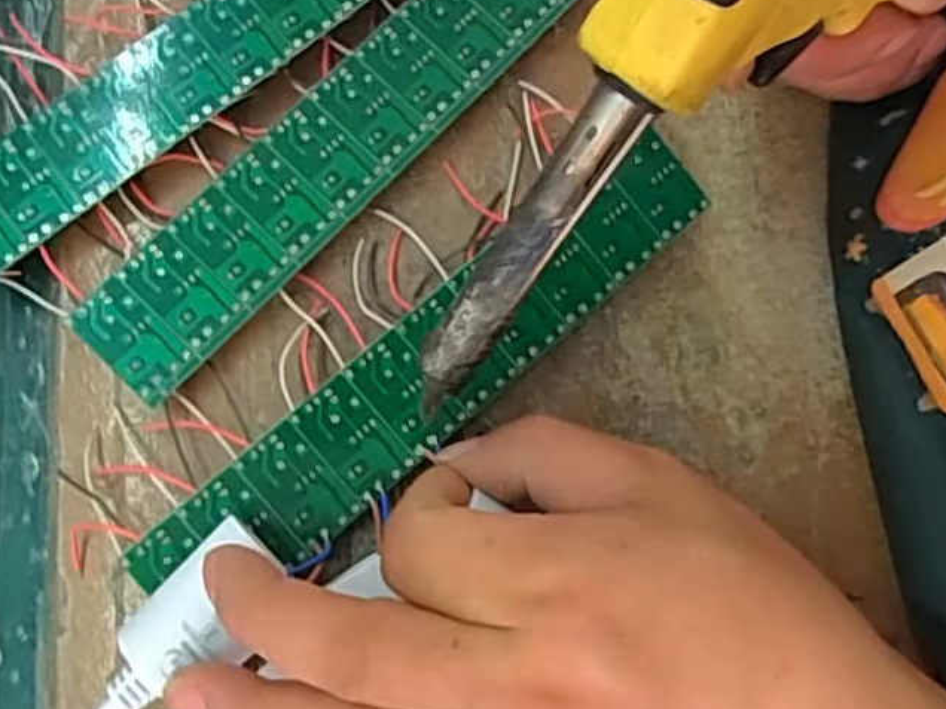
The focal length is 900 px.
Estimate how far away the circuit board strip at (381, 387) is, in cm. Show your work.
Opposite edges: (143, 588), (669, 147)
Physical size ≈ 20.5 cm
Size in the image = sqrt((669 - 143)^2 + (588 - 147)^2) = 686 px
Depth = focal length * physical size / size in the image = 900 * 20.5 / 686 = 26.9 cm
